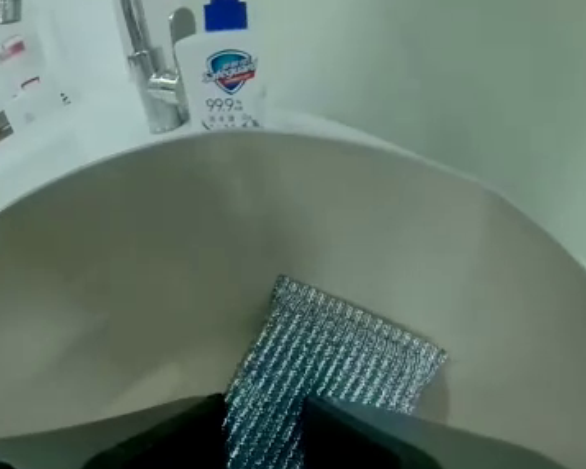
**Question:** Tell me the distance from the viewpoint to the surface at (389, 332).
A. 21.6 cm
B. 11.0 cm
**Answer:** B

**Question:** Tell me the distance from the viewpoint to the surface at (79, 202).
A. 8.6 cm
B. 12.3 cm
**Answer:** A

**Question:** Tell me the distance from the viewpoint to the surface at (373, 132).
A. 61.3 cm
B. 32.5 cm
**Answer:** B

**Question:** Tell me the distance from the viewpoint to the surface at (179, 95).
A. 24.1 cm
B. 42.9 cm
**Answer:** A

**Question:** Tell me the distance from the viewpoint to the surface at (379, 214).
A. 39.2 cm
B. 6.1 cm
C. 11.3 cm
D. 21.0 cm
**Answer:** C

**Question:** Tell me the distance from the viewpoint to the surface at (302, 205).
A. 11.9 cm
B. 7.0 cm
**Answer:** A

**Question:** More than 5 cm between the camera and the surface at (183, 207)?
A. No
B. Yes
**Answer:** B

